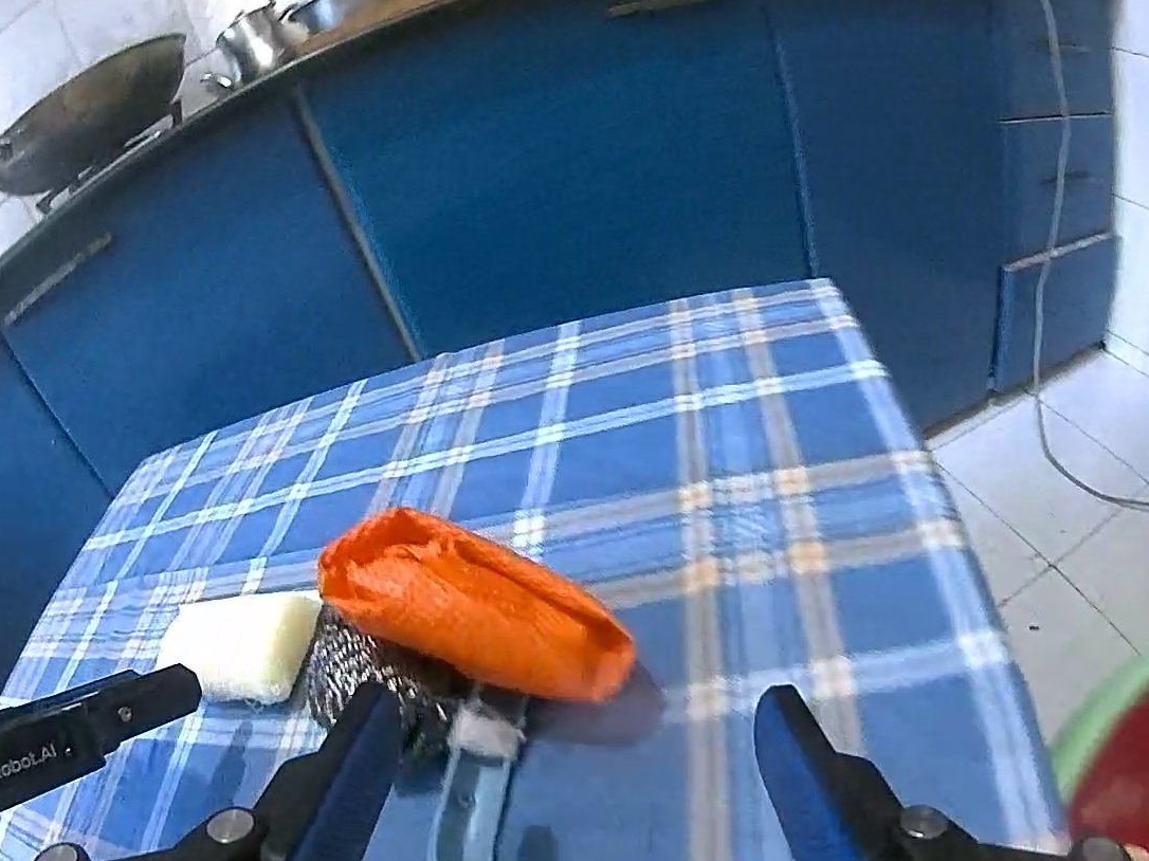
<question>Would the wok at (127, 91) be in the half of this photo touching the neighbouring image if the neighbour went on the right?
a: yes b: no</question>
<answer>b: no</answer>
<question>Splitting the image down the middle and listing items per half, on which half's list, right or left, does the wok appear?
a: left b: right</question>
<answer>a: left</answer>
